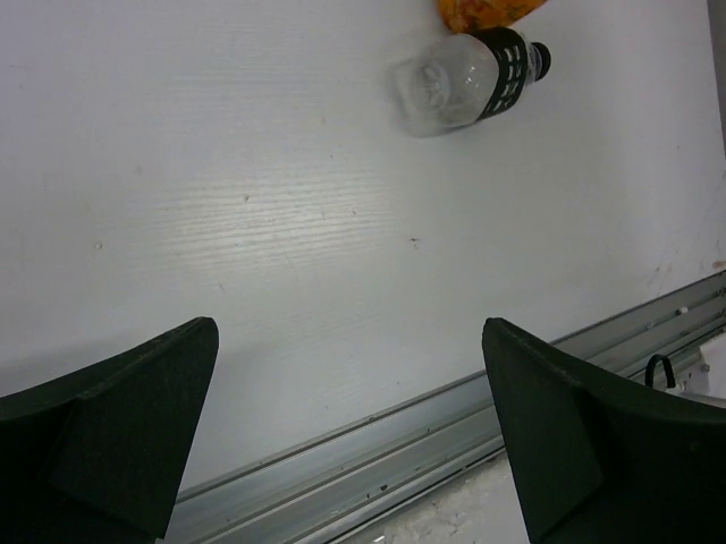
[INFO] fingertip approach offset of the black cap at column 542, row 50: 29.1 cm
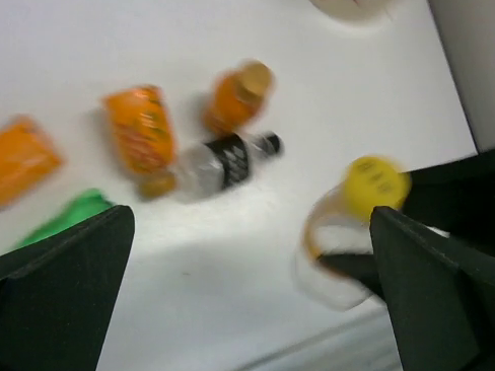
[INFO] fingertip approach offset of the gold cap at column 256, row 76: 25.4 cm
